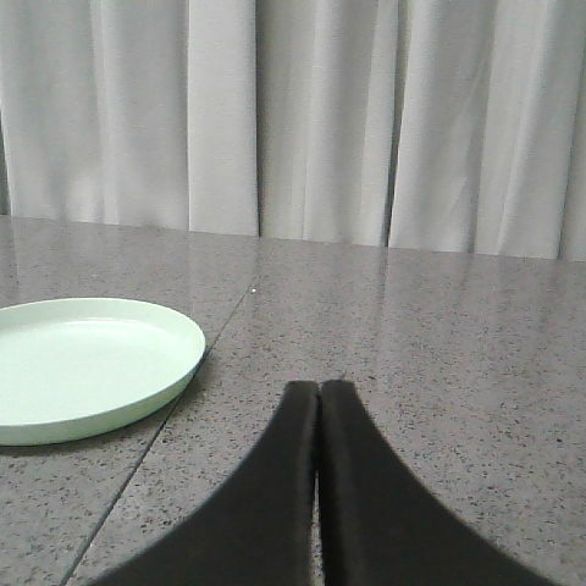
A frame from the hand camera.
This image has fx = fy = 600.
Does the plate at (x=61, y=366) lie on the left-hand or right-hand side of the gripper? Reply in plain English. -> Relative to the gripper, the plate at (x=61, y=366) is on the left.
